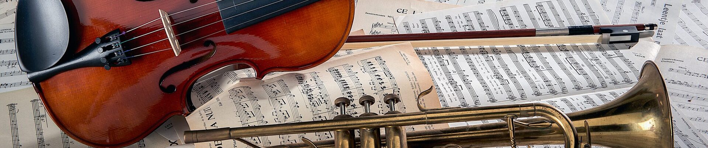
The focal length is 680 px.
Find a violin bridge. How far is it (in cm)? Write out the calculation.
Location: (170, 32)
Edge pixels: (161, 9), (178, 55)
Apparent size = sqrt((178 - 161)**2 + (55 - 9)**2) = 49 px
True size ~ 4.2 cm
Depth = focal length * true size / apparent size = 680 * 4.2 / 49 = 58.3 cm
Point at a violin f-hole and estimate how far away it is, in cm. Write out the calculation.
Location: (186, 66)
Edge pixels: (160, 88), (215, 43)
Apparent size = sqrt((215 - 160)**2 + (88 - 43)**2) = 71 px
True size ~ 6.3 cm
Depth = focal length * true size / apparent size = 680 * 6.3 / 71 = 60.3 cm
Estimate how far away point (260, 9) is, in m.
0.591
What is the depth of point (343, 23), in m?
0.605
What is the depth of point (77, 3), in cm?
57.5
